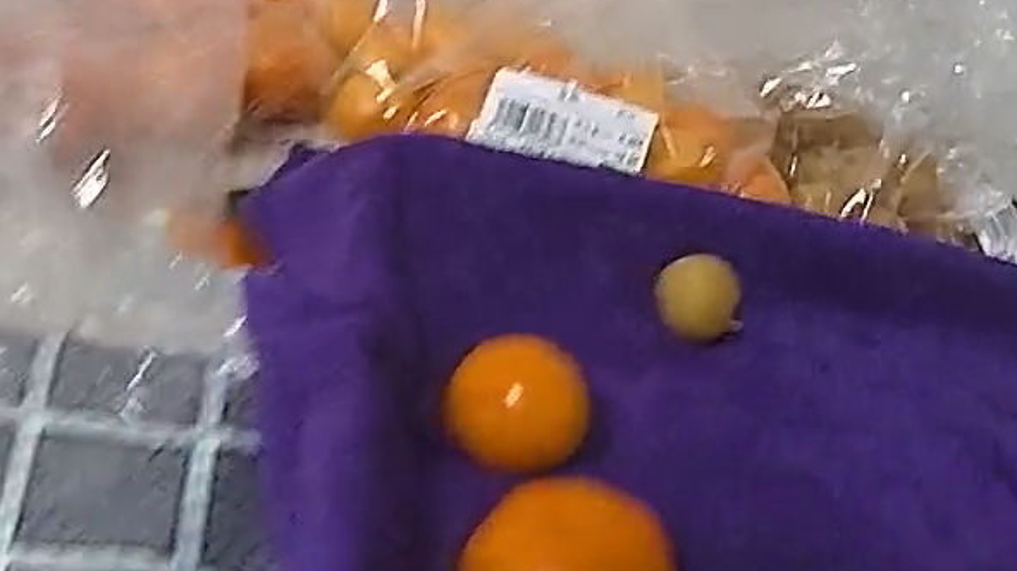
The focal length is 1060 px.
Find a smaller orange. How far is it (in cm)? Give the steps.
Location: (518, 403)
Opposite edges: (441, 405), (591, 405)
Span in the image = 591 − 441 = 150 px
Physical span ≈ 3.5 cm
Depth = focal length × physical span / span in the image = 1060 × 3.5 / 150 = 24.7 cm
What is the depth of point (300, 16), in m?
0.345
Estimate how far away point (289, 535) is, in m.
0.201
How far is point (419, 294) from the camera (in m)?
0.270
